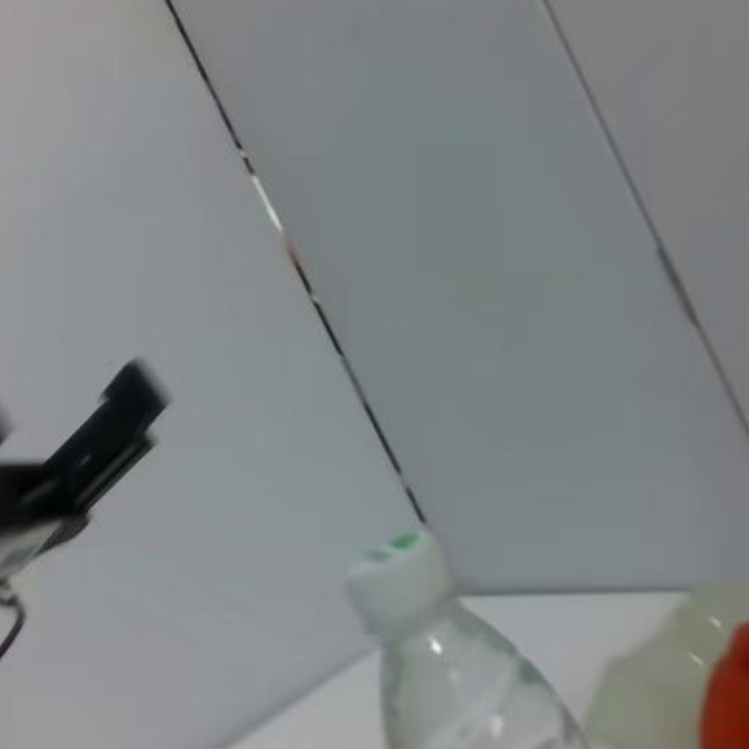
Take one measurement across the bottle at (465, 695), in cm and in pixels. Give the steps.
True size ≈ 4.9 cm
Opposite edges: (386, 733), (532, 665)
Size in the image = √((532 - 386)² + (733 - 665)²) = 161 px
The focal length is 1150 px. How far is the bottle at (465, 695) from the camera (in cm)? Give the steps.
Distance from the camera = focal length × true size / size in the image = 1150 × 4.9 / 161 = 35.0 cm
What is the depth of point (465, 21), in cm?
69.6
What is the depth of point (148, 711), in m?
0.885
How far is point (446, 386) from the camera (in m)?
0.885
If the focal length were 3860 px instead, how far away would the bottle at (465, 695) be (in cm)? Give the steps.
Distance from the camera = focal length × true size / size in the image = 3860 × 4.9 / 161 = 117.5 cm
